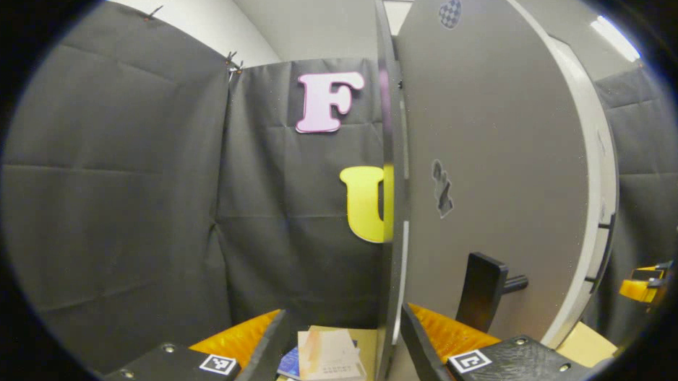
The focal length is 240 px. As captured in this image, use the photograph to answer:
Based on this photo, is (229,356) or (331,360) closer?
(229,356)

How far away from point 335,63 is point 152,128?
84.5 centimetres

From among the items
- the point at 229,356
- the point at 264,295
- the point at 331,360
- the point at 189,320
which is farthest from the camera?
the point at 264,295

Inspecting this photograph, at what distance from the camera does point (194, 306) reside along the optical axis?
0.72m

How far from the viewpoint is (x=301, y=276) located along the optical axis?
913 millimetres

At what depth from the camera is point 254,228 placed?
3.071 ft

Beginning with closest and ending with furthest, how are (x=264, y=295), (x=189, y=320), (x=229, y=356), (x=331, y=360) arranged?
(x=229, y=356), (x=331, y=360), (x=189, y=320), (x=264, y=295)

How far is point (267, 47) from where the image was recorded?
2015 millimetres

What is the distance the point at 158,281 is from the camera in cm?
60.3

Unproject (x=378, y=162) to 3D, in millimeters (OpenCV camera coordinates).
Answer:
(152, -122, 876)

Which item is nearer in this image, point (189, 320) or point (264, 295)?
point (189, 320)

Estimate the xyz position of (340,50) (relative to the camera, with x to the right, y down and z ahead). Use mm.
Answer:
(16, -1945, 2344)

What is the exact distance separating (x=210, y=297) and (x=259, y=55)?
237.9 cm

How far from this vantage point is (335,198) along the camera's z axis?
90.0cm

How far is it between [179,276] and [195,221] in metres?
0.28

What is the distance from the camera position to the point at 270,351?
0.305 ft

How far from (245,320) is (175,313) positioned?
39.2cm

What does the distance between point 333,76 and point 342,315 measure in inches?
47.51

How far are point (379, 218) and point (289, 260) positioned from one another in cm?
43.0

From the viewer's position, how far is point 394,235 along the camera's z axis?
323 mm

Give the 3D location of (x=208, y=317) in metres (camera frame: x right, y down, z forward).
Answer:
(-0.594, 0.651, 0.772)

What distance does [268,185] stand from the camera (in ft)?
3.10
